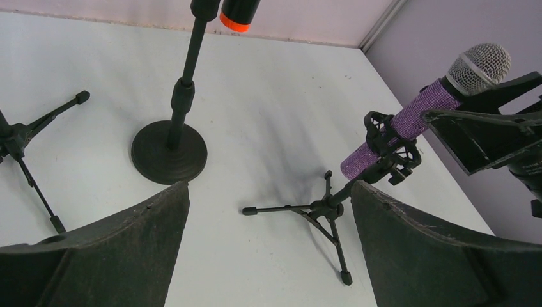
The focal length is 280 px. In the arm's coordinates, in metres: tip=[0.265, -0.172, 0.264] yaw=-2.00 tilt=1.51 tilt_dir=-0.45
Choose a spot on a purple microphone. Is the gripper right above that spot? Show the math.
Purple microphone: at (480, 67)
Going straight down, the gripper lands at: (193, 283)
Offset right in the picture: about 0.221 m
Offset up in the picture: about 0.169 m
Picture right, in the arm's axes = (cos(yaw), sin(yaw)) = (cos(-2.00), sin(-2.00)) = (-0.416, -0.909)
Picture up, in the arm's axes = (-sin(yaw), cos(yaw)) = (0.909, -0.416)
Move = offset right * picture right + offset up * picture up = 0.221 * (-0.416, -0.909) + 0.169 * (0.909, -0.416) = (0.062, -0.271) m
Goal = tip + move = (0.265, -0.172) + (0.062, -0.271) = (0.327, -0.443) m
Distance to move = sqrt(0.062^2 + (-0.271)^2) = 0.278 m
Lined up (within 0.02 m)? 0.278 >= 0.02, so no
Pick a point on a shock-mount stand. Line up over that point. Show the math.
Shock-mount stand: at (388, 150)
Going straight down, the gripper lands at: (193, 283)
Offset right in the picture: about 0.195 m
Offset up in the picture: about 0.139 m
Picture right, in the arm's axes = (cos(yaw), sin(yaw)) = (cos(-2.00), sin(-2.00)) = (-0.416, -0.909)
Picture up, in the arm's axes = (-sin(yaw), cos(yaw)) = (0.909, -0.416)
Move = offset right * picture right + offset up * picture up = 0.195 * (-0.416, -0.909) + 0.139 * (0.909, -0.416) = (0.045, -0.235) m
Goal = tip + move = (0.265, -0.172) + (0.045, -0.235) = (0.310, -0.407) m
Distance to move = sqrt(0.045^2 + (-0.235)^2) = 0.239 m
Lined up before the move (within 0.02 m)? 0.239 >= 0.02, so no
